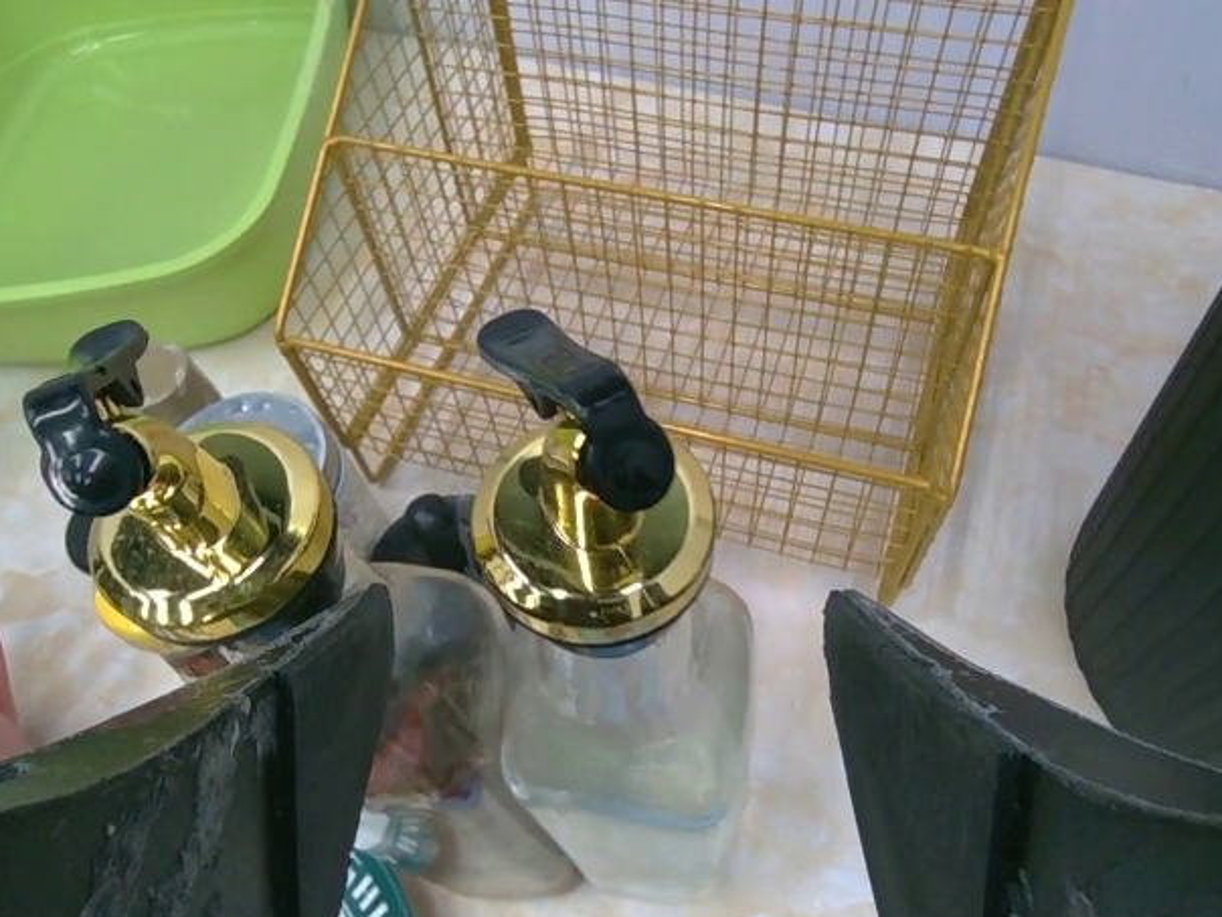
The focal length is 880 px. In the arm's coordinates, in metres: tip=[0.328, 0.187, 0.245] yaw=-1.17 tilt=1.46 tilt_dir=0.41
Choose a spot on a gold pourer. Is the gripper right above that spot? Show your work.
Gold pourer: pixel (589, 527)
Spot straight below the gripper: (606, 612)
Error right in the image ≈ 0.000 m
Error up in the image ≈ -0.007 m (measured in the arm's xy plane; from this camera angle, the point appears above the landing spot)
Image right, in the arm's axes = (cos(yaw), sin(yaw)) = (cos(-1.17), sin(-1.17)) = (0.390, -0.921)
Image up, in the arm's axes = (-sin(yaw), cos(yaw)) = (0.921, 0.390)
Move = error right × image right + error up × image up = 0.000 × (0.390, -0.921) + (-0.007) × (0.921, 0.390) = (-0.006, -0.003) m
Goal = tip + move = (0.328, 0.187) + (-0.006, -0.003) = (0.322, 0.184) m
Length of the move = √((-0.006)² + (-0.003)²) = 0.007 m
Lined up (within 0.02 m)? 0.007 < 0.02, so yes
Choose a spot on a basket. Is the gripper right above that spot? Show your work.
Basket: pixel (715, 177)
Spot straight below the gripper: (606, 612)
Error right in the image ≈ 0.043 m
Error up in the image ≈ 0.390 m
Image right, in the arm's axes = (cos(yaw), sin(yaw)) = (cos(-1.17), sin(-1.17)) = (0.390, -0.921)
Image up, in the arm's axes = (-sin(yaw), cos(yaw)) = (0.921, 0.390)
Move = error right × image right + error up × image up = 0.043 × (0.390, -0.921) + 0.390 × (0.921, 0.390) = (0.376, 0.112) m
Goal = tip + move = (0.328, 0.187) + (0.376, 0.112) = (0.704, 0.299) m
Length of the move = √(0.376² + 0.112²) = 0.392 m
Lined up (within 0.02 m)? 0.392 ≥ 0.02, so no
